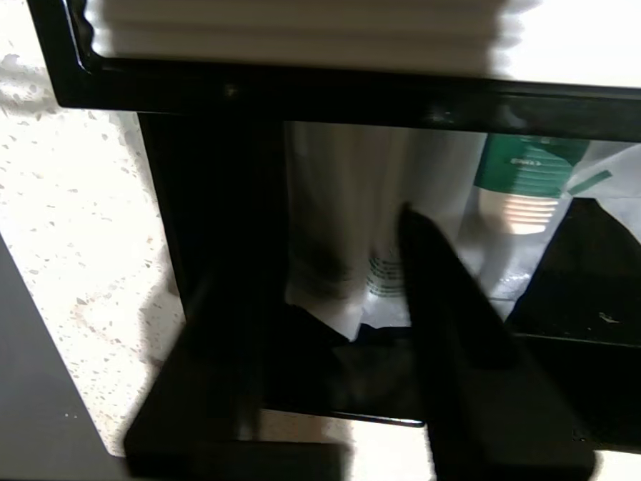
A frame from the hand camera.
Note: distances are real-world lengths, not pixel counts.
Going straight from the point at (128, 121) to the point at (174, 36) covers 9.4 cm.
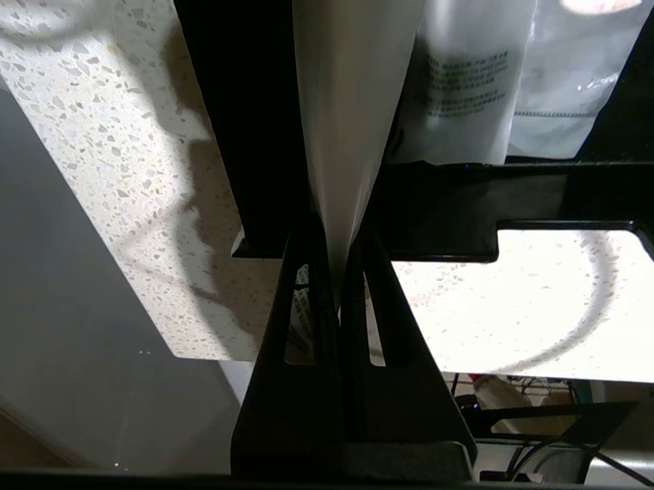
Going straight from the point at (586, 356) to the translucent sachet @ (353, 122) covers 23.4 cm.
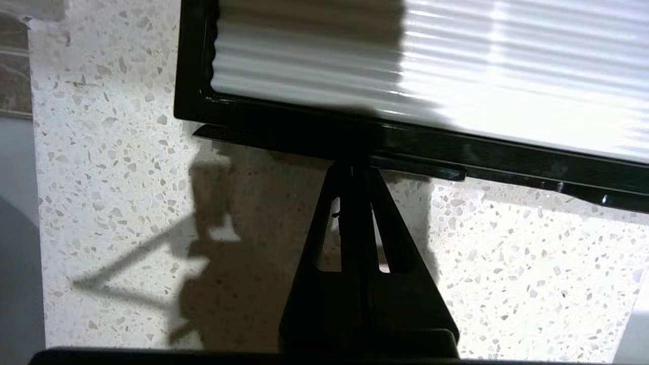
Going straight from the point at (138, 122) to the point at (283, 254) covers 9.5 cm.
